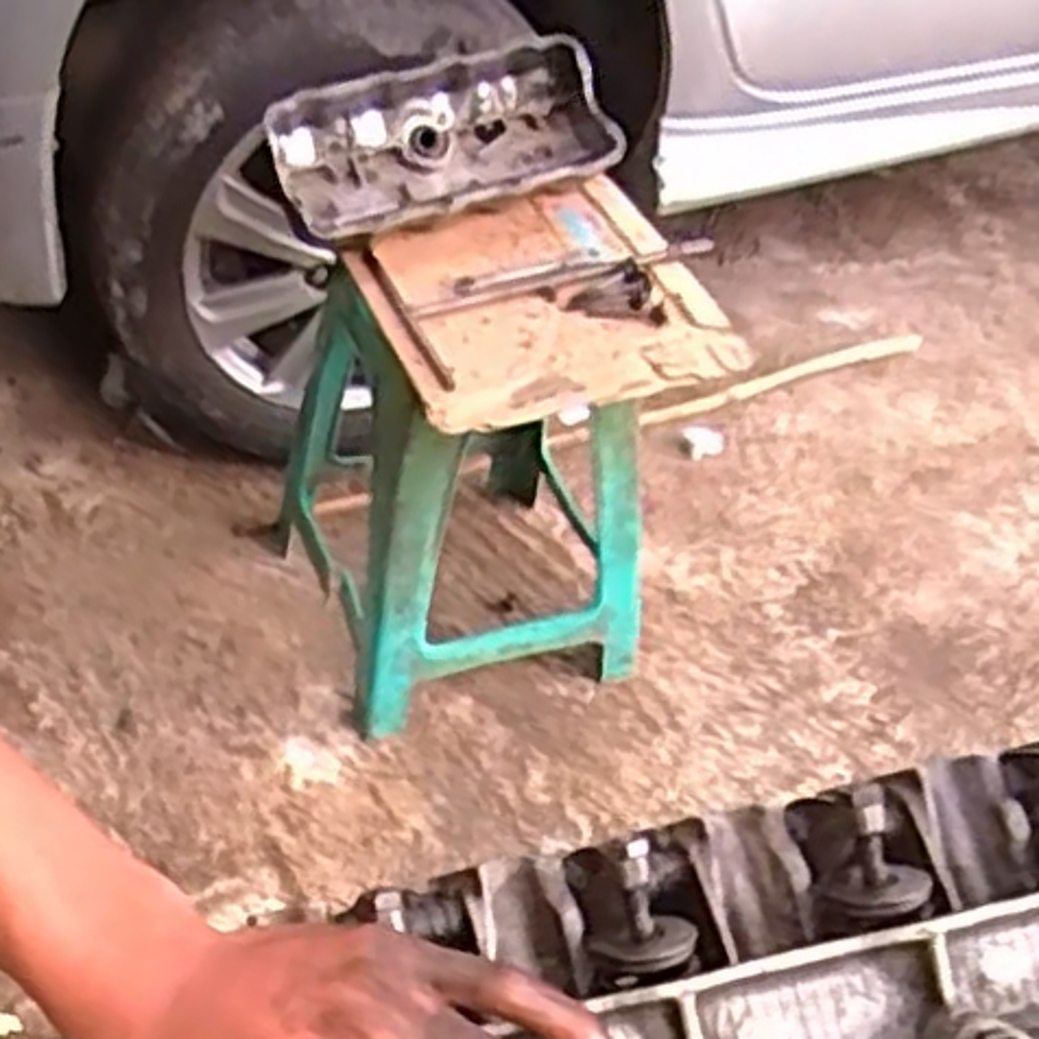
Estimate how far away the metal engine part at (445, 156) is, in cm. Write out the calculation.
Edge pixels: (278, 185), (595, 92)
Physical size: about 31.1 cm
Size in pixels = sqrt((595 - 278)^2 + (185 - 92)^2) = 330 px
Focal length: about 1340 px
Distance from the camera = focal length * physical size / size in pixels = 1340 * 31.1 / 330 = 126.3 cm
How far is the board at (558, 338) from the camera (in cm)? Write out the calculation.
Edge pixels: (346, 259), (752, 363)
Physical size: about 37.2 cm
Size in pixels = sqrt((752 - 346)^2 + (363 - 259)^2) = 419 px
Distance from the camera = focal length * physical size / size in pixels = 1340 * 37.2 / 419 = 119.0 cm
